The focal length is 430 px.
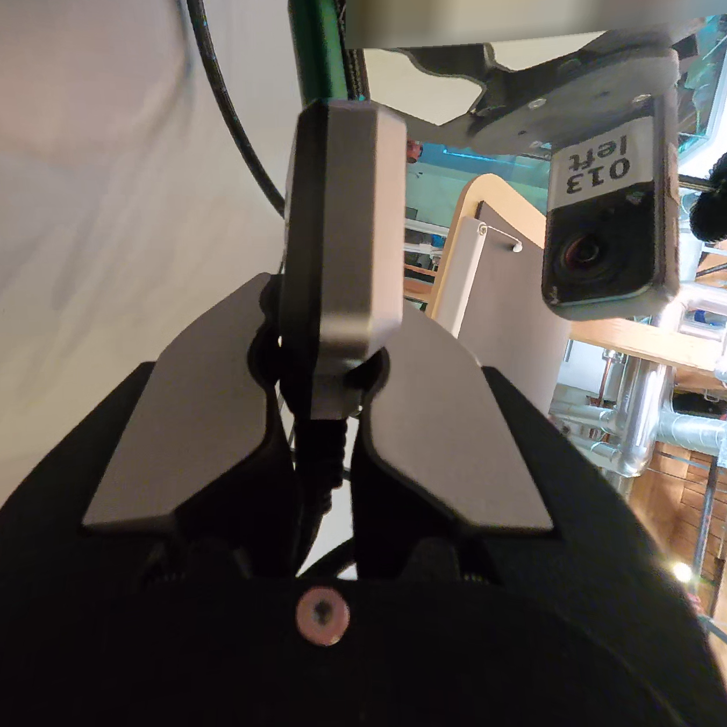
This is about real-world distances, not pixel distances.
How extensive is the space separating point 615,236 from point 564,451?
0.422 ft

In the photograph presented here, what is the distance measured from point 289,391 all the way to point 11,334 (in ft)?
0.371

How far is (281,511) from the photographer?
77 millimetres

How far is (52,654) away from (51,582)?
0.011m

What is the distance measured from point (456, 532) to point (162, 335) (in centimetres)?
20.8

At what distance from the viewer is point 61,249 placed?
0.462 ft

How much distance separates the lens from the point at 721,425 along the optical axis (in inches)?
106.22

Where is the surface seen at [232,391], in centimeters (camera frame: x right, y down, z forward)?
(-2.6, 0.5, 8.3)

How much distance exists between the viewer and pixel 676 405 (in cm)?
358.6

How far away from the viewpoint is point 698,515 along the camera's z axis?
3893 millimetres

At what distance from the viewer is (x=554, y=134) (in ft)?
0.609

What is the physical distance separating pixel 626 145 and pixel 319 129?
0.169m

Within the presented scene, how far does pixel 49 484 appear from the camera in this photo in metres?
0.064

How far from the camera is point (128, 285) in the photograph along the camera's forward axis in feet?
0.610

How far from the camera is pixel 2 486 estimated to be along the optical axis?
15.2 centimetres

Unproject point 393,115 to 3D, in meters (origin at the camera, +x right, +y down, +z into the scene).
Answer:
(0.004, -0.037, 0.061)

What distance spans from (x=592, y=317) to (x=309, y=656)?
175mm

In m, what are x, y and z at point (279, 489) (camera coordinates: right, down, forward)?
(-0.015, 0.021, 0.076)
